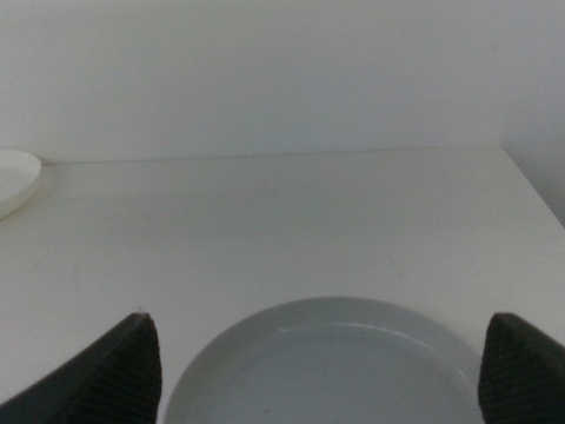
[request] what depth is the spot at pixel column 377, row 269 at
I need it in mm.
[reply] Approx. 436 mm
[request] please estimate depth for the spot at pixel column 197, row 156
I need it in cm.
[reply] Approx. 65.7 cm
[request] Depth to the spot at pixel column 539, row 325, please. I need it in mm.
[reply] Approx. 369 mm
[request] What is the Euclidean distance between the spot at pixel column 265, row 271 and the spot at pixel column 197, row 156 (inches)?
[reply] Approx. 10.4 in
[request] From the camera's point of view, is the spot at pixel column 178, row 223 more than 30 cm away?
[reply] Yep
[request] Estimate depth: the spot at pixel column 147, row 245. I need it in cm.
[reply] Approx. 48.0 cm
